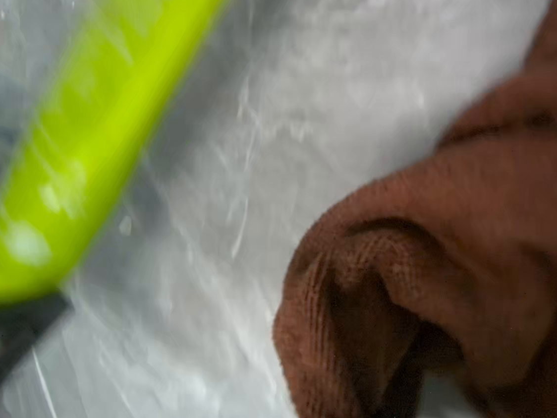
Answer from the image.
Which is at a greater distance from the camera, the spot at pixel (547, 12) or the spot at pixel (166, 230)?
The spot at pixel (166, 230).
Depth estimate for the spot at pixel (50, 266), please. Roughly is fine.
Approx. 13 centimetres.
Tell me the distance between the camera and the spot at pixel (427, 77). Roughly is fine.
Approx. 11 centimetres.
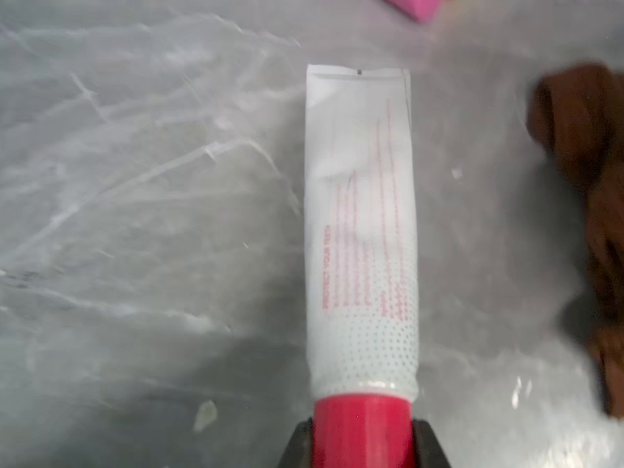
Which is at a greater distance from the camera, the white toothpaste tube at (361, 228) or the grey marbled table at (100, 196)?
The grey marbled table.
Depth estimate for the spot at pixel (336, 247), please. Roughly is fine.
Approx. 11 centimetres.
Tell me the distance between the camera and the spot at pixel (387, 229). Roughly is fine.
Approx. 11 centimetres.
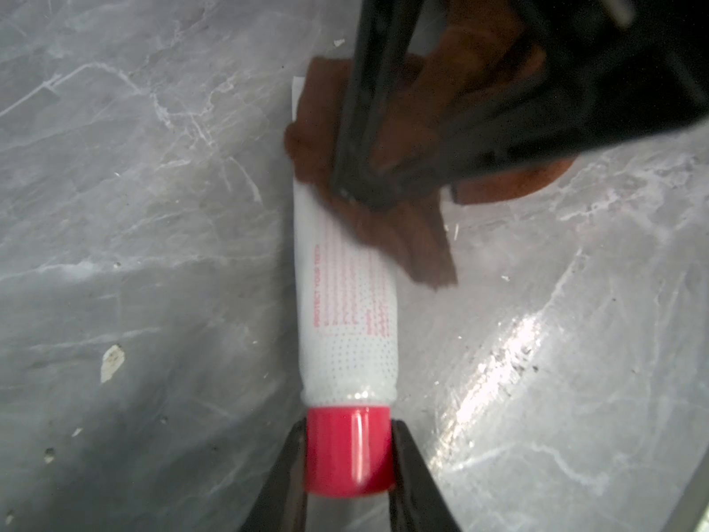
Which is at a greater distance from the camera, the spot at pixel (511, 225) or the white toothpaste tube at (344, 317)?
The spot at pixel (511, 225).
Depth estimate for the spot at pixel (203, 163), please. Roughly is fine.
Approx. 14 centimetres.
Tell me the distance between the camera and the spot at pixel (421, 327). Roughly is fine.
Approx. 12 centimetres.
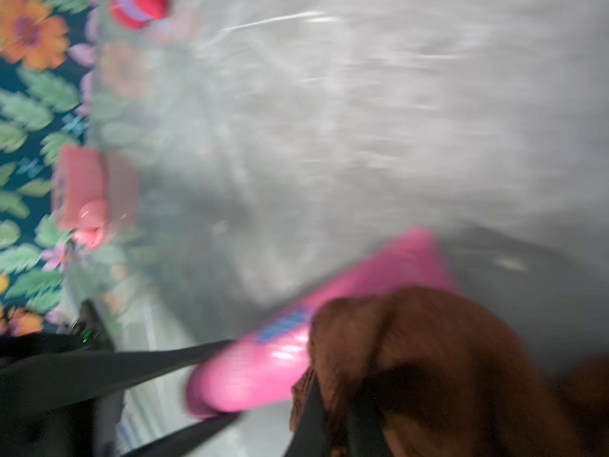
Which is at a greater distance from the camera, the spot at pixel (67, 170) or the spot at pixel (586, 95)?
The spot at pixel (67, 170).
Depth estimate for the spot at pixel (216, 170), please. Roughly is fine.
Approx. 20 centimetres.
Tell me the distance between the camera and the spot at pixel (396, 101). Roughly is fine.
Approx. 11 centimetres.
